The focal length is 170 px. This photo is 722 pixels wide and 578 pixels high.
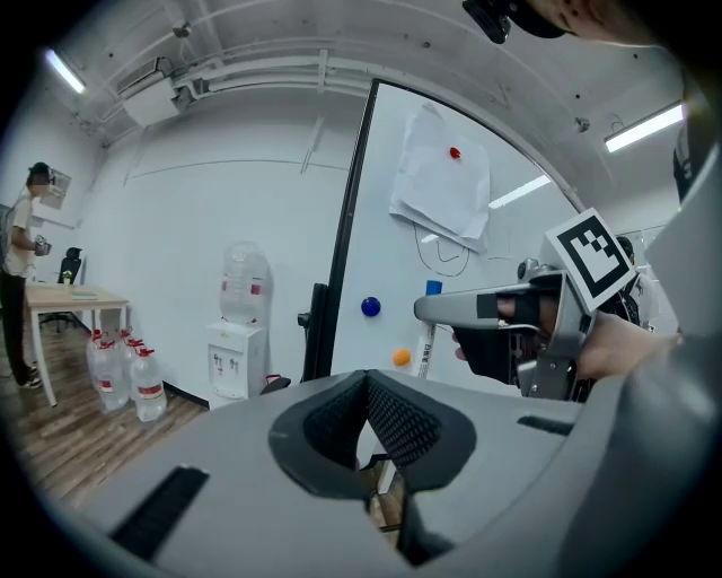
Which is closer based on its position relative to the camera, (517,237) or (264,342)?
(517,237)

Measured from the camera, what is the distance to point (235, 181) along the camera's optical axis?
1.076m

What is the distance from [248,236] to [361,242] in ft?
3.951

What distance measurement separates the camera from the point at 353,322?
0.253m

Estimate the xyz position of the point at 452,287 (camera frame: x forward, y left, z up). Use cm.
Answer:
(28.4, -16.2, 0.1)

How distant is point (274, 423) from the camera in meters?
0.044

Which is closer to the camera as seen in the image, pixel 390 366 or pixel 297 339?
pixel 390 366

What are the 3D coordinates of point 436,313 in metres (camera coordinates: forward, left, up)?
(0.143, -0.065, -0.022)

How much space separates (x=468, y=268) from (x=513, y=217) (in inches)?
9.07

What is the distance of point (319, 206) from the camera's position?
1.172 meters

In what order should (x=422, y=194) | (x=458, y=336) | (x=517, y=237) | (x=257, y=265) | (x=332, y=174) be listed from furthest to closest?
(x=332, y=174), (x=257, y=265), (x=517, y=237), (x=422, y=194), (x=458, y=336)

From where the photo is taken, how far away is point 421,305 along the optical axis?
6.05 inches

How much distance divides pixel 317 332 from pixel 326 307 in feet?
0.125

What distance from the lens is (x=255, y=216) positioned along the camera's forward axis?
1093 millimetres

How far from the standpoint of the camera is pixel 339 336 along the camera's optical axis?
0.248 m

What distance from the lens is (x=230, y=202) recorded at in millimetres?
1065

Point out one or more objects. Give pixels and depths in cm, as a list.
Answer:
- marker (428, 340): 16.2 cm

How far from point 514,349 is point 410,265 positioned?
0.188m
